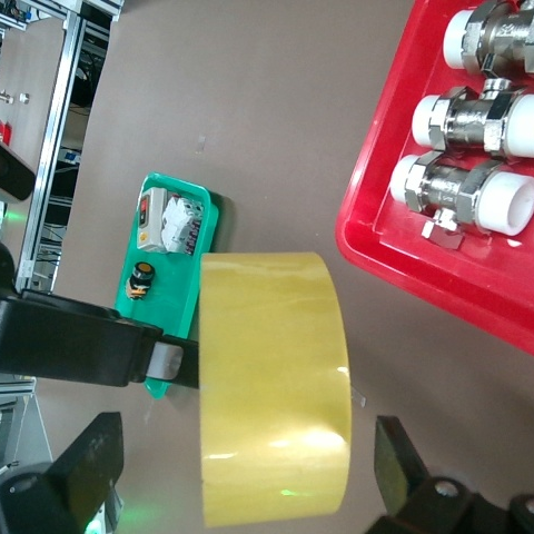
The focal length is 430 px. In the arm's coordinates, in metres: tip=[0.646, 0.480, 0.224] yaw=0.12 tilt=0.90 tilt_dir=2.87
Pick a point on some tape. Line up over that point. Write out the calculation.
Tape: at (274, 379)
Where the gripper would land: (503, 386)
Offset right in the image ≈ 0.047 m, ignoring height (the point only appears left of the landing spot because of the viewpoint)
Offset up in the image ≈ 0.020 m
Image right, in the arm's axes = (cos(yaw), sin(yaw)) = (cos(0.12), sin(0.12)) = (0.993, 0.120)
Image up, in the arm's axes = (-sin(yaw), cos(yaw)) = (-0.120, 0.993)
Move = offset right × image right + offset up × image up = 0.047 × (0.993, 0.120) + 0.020 × (-0.120, 0.993) = (0.044, 0.025) m
New position = tip + move = (0.646, 0.480) + (0.044, 0.025) = (0.690, 0.505) m
Distance to move = √(0.044² + 0.025²) = 0.051 m
Lined up already (within 0.02 m)? 0.051 ≥ 0.02, so no
